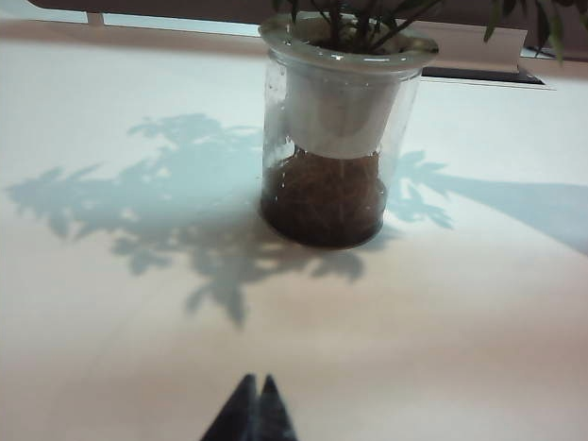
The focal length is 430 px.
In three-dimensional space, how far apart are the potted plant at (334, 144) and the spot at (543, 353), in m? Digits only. 0.179
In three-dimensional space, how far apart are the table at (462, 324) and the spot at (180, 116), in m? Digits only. 0.345
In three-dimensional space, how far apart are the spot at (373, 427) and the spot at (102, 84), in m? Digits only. 0.473
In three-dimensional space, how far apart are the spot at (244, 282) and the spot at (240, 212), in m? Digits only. 0.075
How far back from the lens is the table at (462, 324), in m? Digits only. 0.267
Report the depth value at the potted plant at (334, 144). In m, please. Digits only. 0.276
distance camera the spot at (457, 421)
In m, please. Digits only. 0.217
